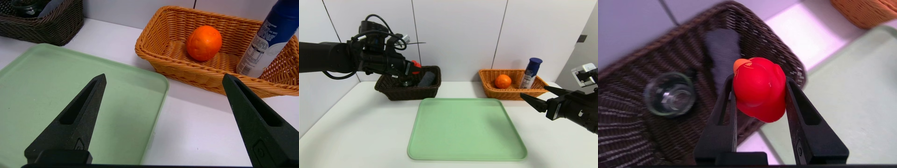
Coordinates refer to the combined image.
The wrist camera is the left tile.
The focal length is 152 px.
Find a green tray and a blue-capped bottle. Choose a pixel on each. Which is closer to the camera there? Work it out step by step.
Green tray: at (58, 93), depth ≈ 32.2 cm
Blue-capped bottle: at (266, 39), depth ≈ 24.8 cm
Depths: 24.8 < 32.2
Closer: blue-capped bottle
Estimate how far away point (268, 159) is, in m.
0.07
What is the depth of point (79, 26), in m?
0.45
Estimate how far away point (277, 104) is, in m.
0.31
